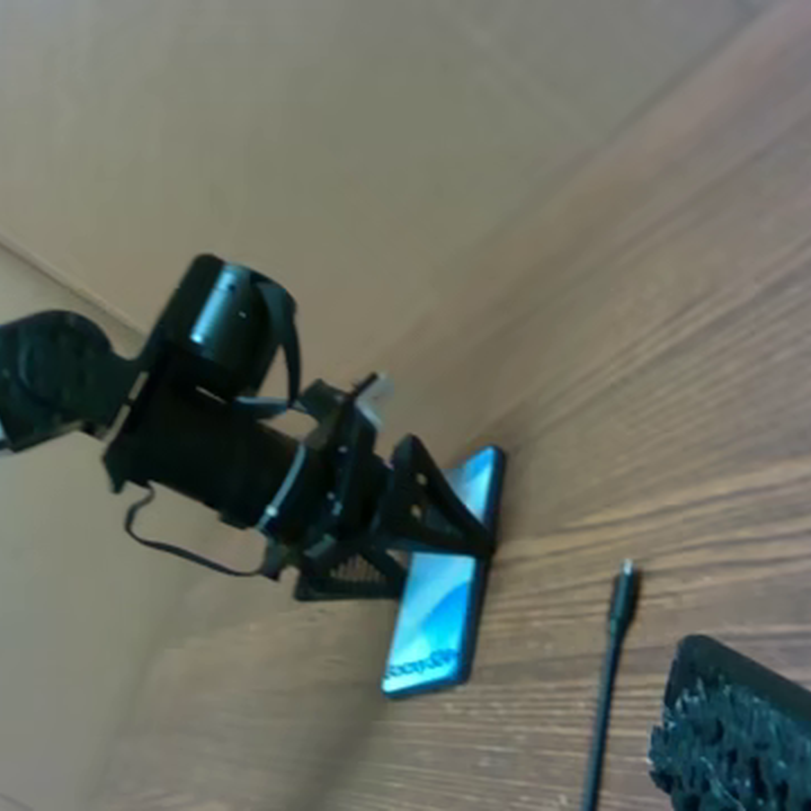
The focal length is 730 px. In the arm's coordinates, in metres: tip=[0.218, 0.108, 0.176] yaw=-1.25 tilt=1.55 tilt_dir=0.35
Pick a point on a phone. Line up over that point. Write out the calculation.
Phone: at (435, 634)
Spot straight below the gripper: right of the picture
Gap right in the picture: about -0.148 m
Gap up in the picture: about 0.244 m
Picture right, in the arm's axes = (cos(yaw), sin(yaw)) = (cos(-1.25), sin(-1.25)) = (0.315, -0.949)
Picture up, in the arm's axes = (-sin(yaw), cos(yaw)) = (0.949, 0.315)
Move = gap right * picture right + gap up * picture up = -0.148 * (0.315, -0.949) + 0.244 * (0.949, 0.315) = (0.185, 0.217) m
New position = tip + move = (0.218, 0.108) + (0.185, 0.217) = (0.403, 0.325) m
Distance to move = sqrt(0.185^2 + 0.217^2) = 0.285 m
Lined up before moving (within 0.02 m)? 0.285 >= 0.02, so no
